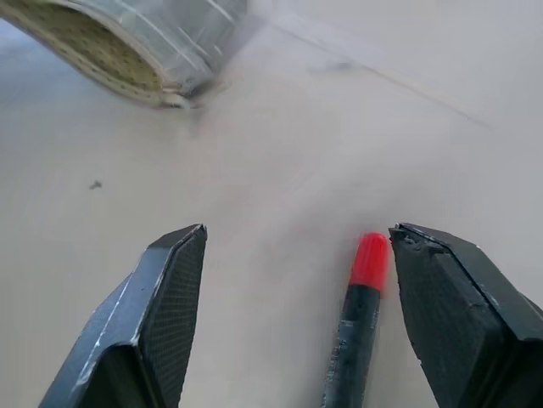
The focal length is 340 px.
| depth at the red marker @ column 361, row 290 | 15.8 centimeters |
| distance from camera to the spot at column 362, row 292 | 15.7 centimeters |
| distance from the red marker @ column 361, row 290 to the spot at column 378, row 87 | 16.7 centimeters |
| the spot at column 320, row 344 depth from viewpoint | 15.6 centimeters |
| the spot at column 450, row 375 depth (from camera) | 6.6 centimeters |
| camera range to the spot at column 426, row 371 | 7.5 centimeters |
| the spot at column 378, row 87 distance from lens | 25.5 centimeters |
